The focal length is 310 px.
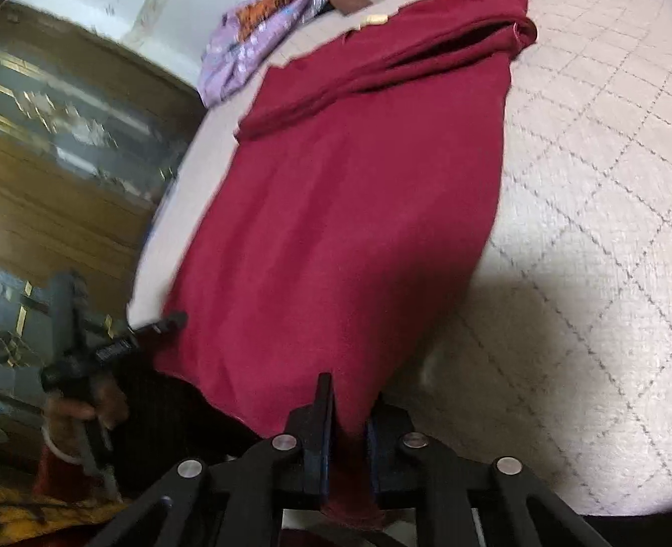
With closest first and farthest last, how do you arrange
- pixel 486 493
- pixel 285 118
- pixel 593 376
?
pixel 486 493
pixel 593 376
pixel 285 118

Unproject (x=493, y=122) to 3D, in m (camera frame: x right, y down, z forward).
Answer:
(0.090, -0.090, 0.148)

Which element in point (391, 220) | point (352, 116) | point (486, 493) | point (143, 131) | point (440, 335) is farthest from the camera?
point (143, 131)

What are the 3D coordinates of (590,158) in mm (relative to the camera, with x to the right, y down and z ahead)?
(120, -58, 103)

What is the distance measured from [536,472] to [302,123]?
1.105 ft

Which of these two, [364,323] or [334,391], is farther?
[364,323]

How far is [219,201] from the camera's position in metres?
0.348

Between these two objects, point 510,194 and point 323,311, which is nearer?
point 510,194

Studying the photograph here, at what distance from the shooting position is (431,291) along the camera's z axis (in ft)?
0.429

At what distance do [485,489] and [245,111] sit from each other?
0.650 m

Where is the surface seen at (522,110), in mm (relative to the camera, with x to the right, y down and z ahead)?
(109, -99, 141)

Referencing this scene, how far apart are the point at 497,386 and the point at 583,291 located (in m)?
0.051

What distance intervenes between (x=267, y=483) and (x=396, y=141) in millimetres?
199

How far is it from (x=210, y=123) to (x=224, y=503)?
86.5 cm

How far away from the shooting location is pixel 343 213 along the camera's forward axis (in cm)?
19.5

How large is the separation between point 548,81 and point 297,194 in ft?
0.656

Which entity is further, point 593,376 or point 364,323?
point 364,323

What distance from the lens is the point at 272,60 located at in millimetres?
591

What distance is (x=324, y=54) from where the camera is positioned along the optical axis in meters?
0.349

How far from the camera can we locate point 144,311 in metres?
0.471

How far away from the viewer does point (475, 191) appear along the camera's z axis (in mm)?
137

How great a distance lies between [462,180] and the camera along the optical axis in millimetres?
143

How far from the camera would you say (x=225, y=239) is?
290 mm
